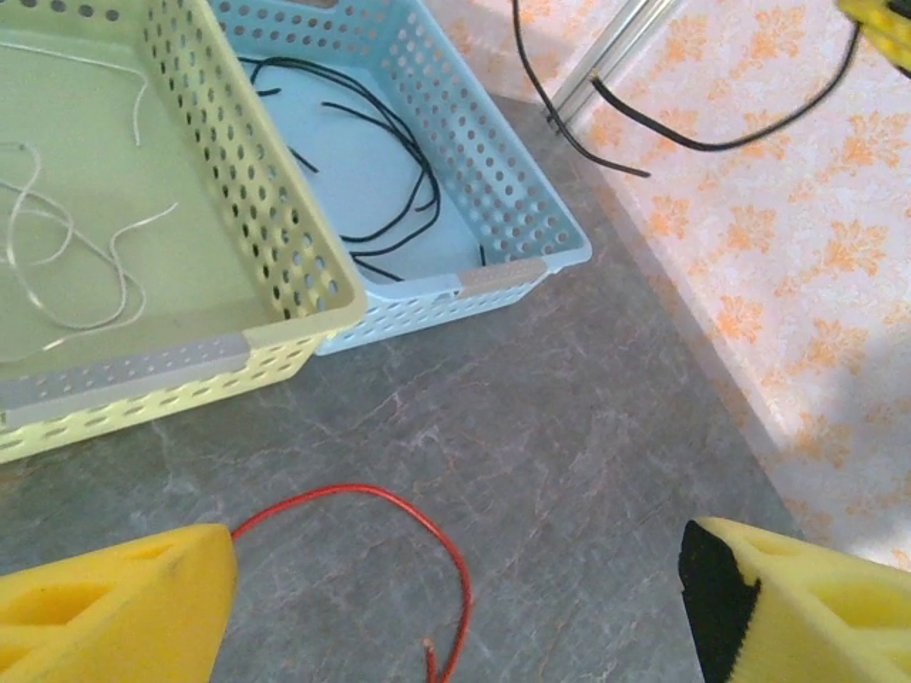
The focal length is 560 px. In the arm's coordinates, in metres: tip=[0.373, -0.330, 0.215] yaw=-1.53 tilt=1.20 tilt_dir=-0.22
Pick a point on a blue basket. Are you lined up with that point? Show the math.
Blue basket: pixel (504, 221)
Going straight down, the gripper lands at: (195, 681)
Offset right in the image ≈ 0.141 m
Offset up in the image ≈ 0.327 m
Image right, in the arm's axes = (cos(yaw), sin(yaw)) = (cos(-1.53), sin(-1.53)) = (0.041, -0.999)
Image up, in the arm's axes = (-sin(yaw), cos(yaw)) = (0.999, 0.041)
Move = offset right × image right + offset up × image up = 0.141 × (0.041, -0.999) + 0.327 × (0.999, 0.041) = (0.332, -0.127) m
Goal = tip + move = (0.373, -0.330) + (0.332, -0.127) = (0.705, -0.457) m
Distance to move = √(0.332² + (-0.127)²) = 0.355 m
Lined up (within 0.02 m)? 0.355 ≥ 0.02, so no
